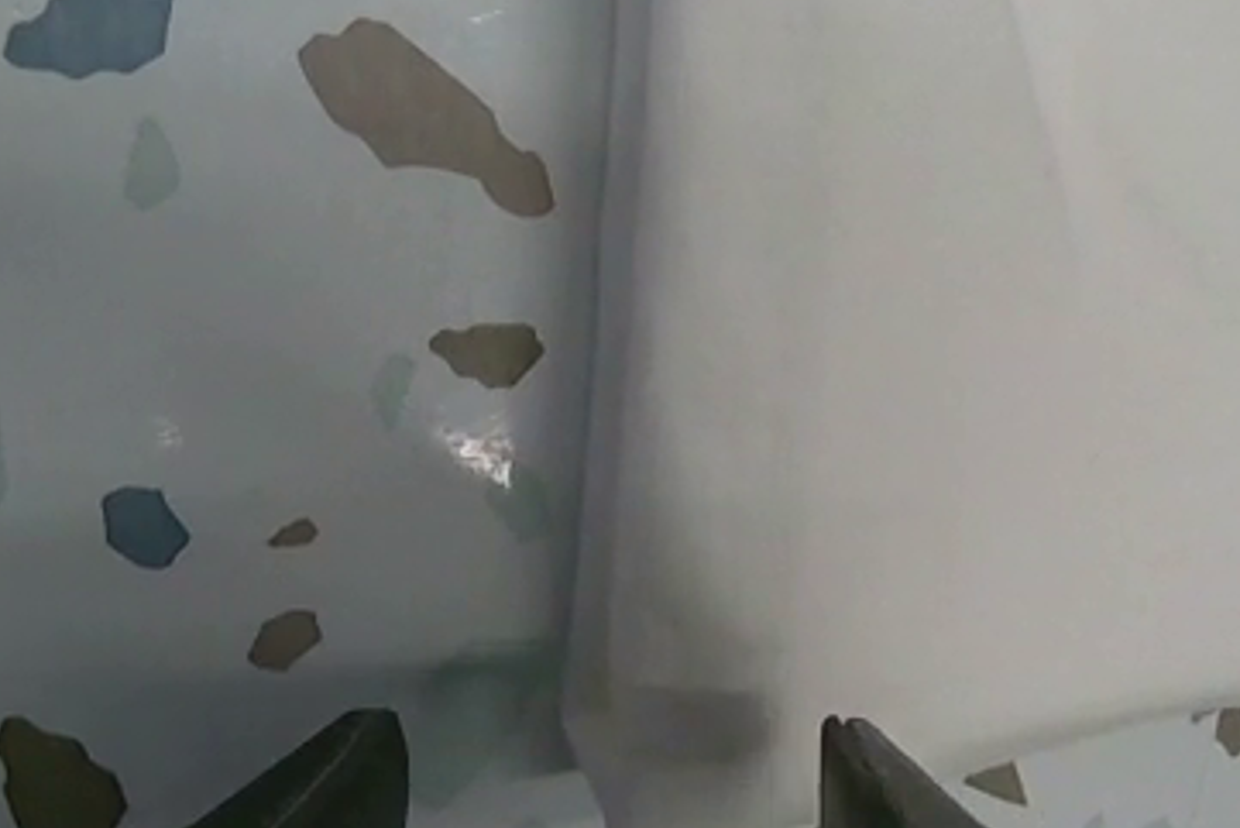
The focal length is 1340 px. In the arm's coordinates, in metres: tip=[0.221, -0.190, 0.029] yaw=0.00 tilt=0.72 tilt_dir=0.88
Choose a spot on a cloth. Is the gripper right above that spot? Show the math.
Cloth: at (1183, 249)
Spot straight below the gripper: (528, 669)
Offset right in the picture ≈ 0.107 m
Offset up in the picture ≈ 0.047 m
Picture right, in the arm's axes = (cos(yaw), sin(yaw)) = (cos(0.00), sin(0.00)) = (1.000, 0.000)
Picture up, in the arm's axes = (-sin(yaw), cos(yaw)) = (0.000, 1.000)
Move = offset right · picture right + offset up · picture up = 0.107 · (1.000, 0.000) + 0.047 · (0.000, 1.000) = (0.107, 0.047) m
New position = tip + move = (0.221, -0.190) + (0.107, 0.047) = (0.328, -0.143) m
Distance to move = √(0.107² + 0.047²) = 0.117 m
Lined up (within 0.02 m)? 0.117 ≥ 0.02, so no
